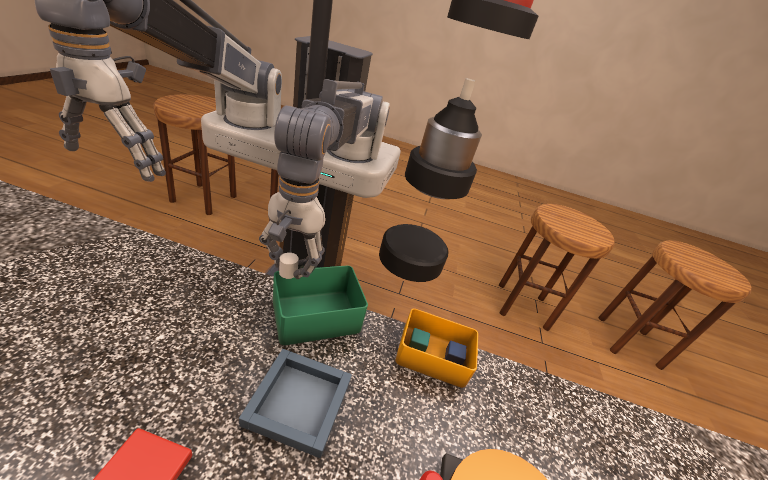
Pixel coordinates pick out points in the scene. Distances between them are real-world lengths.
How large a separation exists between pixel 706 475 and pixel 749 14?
14.039 feet

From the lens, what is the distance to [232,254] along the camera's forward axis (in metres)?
2.124

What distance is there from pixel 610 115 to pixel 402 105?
2.245 metres

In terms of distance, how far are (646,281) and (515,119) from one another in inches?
83.20

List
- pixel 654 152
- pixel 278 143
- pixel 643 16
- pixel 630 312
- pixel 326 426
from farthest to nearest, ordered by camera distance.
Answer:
pixel 654 152
pixel 643 16
pixel 630 312
pixel 326 426
pixel 278 143

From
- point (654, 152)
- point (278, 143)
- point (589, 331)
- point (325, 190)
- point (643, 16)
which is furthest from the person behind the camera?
point (654, 152)

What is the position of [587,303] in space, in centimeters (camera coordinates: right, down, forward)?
(145.4, 45.4, 248.8)

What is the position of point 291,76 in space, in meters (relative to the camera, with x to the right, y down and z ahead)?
(-1.146, -2.025, 4.312)

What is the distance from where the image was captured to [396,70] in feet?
13.042

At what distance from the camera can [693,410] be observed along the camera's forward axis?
6.264 ft

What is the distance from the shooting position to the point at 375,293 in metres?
2.115

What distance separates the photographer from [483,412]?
0.617m

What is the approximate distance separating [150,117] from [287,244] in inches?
115.21

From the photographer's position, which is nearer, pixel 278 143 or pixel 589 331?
pixel 278 143

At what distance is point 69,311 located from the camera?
0.605 metres

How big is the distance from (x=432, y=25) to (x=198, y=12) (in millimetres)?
3574

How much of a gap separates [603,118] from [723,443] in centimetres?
386.4

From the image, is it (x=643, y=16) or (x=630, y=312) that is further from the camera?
(x=643, y=16)

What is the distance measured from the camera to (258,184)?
111.71 inches

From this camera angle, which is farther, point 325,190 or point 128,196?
point 128,196

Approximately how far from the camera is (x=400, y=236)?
1549mm

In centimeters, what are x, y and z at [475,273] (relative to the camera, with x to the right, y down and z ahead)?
(65.5, 24.0, 249.2)

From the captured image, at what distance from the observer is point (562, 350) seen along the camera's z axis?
2.064m
